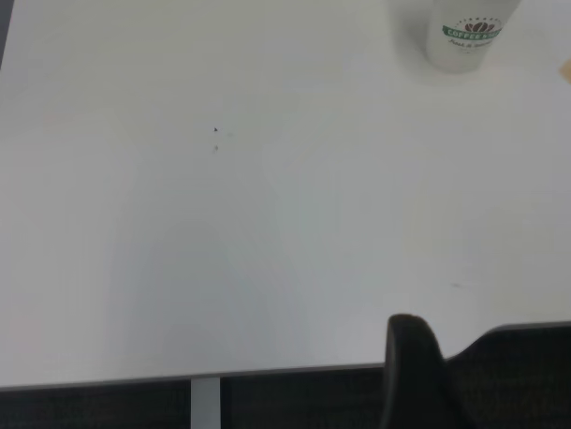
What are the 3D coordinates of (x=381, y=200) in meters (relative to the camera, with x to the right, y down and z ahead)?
(0.086, -0.012, 0.512)

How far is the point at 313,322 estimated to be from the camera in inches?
18.25

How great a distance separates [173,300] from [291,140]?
184mm

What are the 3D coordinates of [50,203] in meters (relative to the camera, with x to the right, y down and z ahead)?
(-0.208, -0.009, 0.513)

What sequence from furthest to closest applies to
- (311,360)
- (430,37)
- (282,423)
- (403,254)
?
(282,423)
(430,37)
(403,254)
(311,360)

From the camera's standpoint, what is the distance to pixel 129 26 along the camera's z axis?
0.604 meters

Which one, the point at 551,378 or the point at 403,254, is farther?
the point at 551,378

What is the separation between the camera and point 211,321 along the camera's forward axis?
1.524 ft

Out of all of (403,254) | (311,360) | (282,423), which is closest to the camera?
(311,360)

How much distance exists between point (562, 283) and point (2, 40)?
0.616 metres

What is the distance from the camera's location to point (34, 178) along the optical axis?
0.524 meters

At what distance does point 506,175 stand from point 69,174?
1.300ft

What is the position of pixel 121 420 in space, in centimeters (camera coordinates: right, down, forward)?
(-32.7, 41.0, 114.6)

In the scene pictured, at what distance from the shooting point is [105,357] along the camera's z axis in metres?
0.453

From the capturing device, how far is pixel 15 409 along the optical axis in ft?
3.799

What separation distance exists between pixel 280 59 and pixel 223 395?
2.573 ft

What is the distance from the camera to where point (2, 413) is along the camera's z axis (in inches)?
45.47

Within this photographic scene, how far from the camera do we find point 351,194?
0.515 meters

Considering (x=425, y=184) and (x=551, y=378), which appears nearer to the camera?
(x=425, y=184)

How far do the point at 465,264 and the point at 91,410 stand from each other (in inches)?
36.59

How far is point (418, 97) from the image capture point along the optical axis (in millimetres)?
562

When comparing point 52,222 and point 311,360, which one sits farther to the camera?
point 52,222

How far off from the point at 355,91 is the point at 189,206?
0.199 metres
